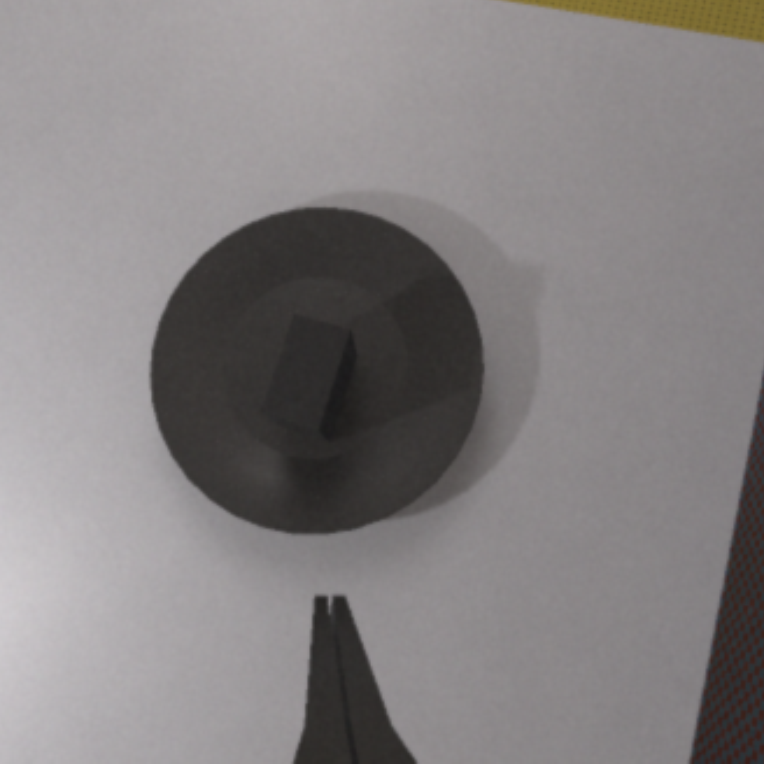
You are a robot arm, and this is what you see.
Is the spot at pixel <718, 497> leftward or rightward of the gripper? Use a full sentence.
Relative to my fingers, the spot at pixel <718, 497> is on my right.
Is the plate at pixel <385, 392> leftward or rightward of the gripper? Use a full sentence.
Relative to my fingers, the plate is on my right.
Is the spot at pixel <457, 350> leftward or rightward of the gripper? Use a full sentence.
Relative to my fingers, the spot at pixel <457, 350> is on my right.
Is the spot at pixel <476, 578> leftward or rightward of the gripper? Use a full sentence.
Relative to my fingers, the spot at pixel <476, 578> is on my right.
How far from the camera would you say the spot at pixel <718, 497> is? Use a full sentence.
The camera is separated from the spot at pixel <718, 497> by 408 mm.
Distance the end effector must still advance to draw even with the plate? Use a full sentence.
Along where the gripper points, the separation between its tips and the plate is 329 mm.
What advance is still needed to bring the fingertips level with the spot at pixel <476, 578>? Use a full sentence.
Along the gripper's pointing direction, the spot at pixel <476, 578> lies ahead of the fingertips by 265 mm.
